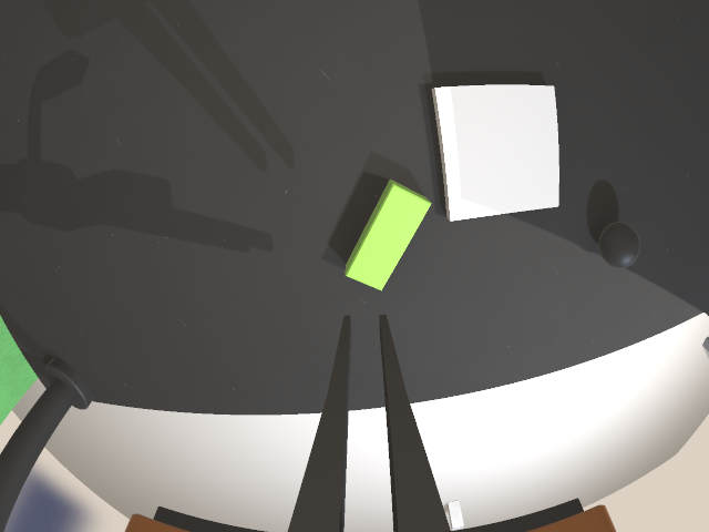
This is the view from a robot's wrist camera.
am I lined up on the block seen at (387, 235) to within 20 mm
no

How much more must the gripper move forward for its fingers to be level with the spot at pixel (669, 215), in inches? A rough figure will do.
That'd be 3 in.

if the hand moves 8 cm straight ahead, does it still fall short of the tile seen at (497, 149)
no

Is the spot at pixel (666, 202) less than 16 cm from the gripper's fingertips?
no

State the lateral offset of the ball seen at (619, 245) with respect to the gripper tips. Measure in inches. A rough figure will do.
About 8 in right, I think.

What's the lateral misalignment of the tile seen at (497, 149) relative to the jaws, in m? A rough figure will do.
Maybe 0.09 m right.

